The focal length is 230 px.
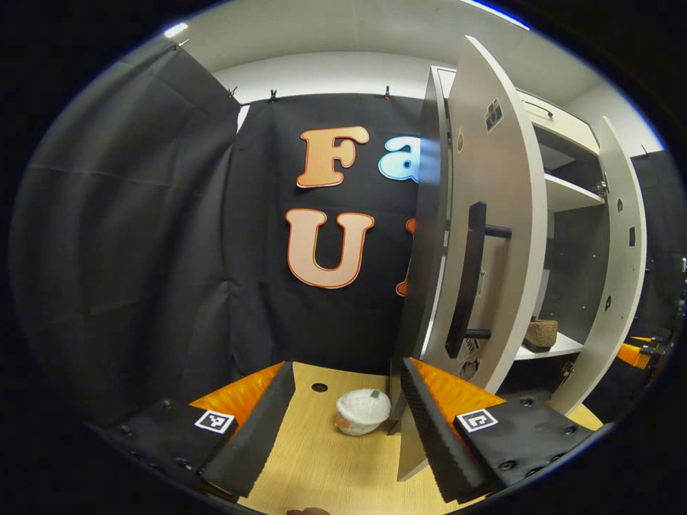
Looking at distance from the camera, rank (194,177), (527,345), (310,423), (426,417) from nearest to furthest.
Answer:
(426,417), (527,345), (310,423), (194,177)

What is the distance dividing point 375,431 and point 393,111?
1.288 meters

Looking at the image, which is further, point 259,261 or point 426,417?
point 259,261

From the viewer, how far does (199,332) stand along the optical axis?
2.055 feet

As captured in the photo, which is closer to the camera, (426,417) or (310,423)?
(426,417)

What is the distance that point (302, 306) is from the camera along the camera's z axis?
833 millimetres

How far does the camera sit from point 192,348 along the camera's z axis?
1.937 ft

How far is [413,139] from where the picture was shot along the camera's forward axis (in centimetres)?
74.0

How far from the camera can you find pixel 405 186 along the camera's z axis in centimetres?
74.7

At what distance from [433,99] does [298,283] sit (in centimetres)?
78.4

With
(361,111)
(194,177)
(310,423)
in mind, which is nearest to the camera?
(310,423)

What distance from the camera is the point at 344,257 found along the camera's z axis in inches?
30.95

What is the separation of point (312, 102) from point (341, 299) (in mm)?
972

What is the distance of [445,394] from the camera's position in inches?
3.34

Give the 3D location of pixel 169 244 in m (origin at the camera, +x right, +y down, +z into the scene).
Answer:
(-0.526, -0.046, 0.544)

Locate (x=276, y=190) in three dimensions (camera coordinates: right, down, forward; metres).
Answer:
(-0.253, -0.288, 0.806)

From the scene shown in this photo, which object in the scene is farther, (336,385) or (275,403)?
(336,385)

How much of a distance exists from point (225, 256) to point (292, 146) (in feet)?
1.776

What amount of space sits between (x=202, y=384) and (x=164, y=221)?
647 mm

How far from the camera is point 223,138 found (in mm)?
709

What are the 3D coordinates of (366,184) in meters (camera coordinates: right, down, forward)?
(0.081, -0.290, 0.764)

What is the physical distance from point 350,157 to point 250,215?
17.41 inches

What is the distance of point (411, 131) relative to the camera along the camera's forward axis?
751mm
